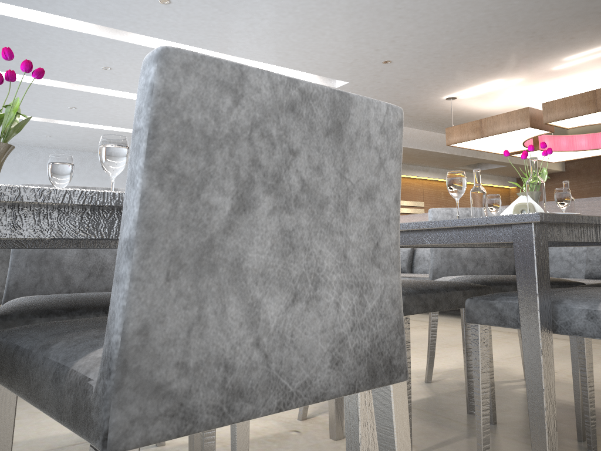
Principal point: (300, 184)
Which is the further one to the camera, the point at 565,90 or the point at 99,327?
the point at 565,90

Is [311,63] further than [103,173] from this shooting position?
No

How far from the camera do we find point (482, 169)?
33.7 ft

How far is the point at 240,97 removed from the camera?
1.82 ft

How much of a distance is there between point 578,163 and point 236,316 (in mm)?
11278

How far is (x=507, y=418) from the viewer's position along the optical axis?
5.74 ft

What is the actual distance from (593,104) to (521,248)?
4.72 metres

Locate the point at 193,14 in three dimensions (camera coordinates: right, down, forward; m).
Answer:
(-0.87, -1.38, 4.22)

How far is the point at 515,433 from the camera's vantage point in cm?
160

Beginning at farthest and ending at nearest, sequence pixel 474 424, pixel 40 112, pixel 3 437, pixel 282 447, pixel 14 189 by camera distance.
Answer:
1. pixel 40 112
2. pixel 474 424
3. pixel 282 447
4. pixel 3 437
5. pixel 14 189

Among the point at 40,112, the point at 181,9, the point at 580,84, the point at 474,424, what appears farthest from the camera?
the point at 40,112

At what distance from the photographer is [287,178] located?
0.60 meters

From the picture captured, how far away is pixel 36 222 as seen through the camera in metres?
0.63

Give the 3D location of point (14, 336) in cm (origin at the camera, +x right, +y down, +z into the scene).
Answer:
(-40, 21, 72)

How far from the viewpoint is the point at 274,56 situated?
5112 mm

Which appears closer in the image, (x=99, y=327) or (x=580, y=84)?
(x=99, y=327)

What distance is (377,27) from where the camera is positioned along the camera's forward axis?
177 inches

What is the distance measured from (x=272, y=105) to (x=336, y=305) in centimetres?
26

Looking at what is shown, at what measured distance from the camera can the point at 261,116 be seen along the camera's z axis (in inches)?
22.5

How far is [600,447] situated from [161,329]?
153cm

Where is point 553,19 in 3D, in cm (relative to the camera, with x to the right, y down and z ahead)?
(213, -139, 438)

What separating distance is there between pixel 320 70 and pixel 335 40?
771mm

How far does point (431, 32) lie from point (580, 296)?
3860mm
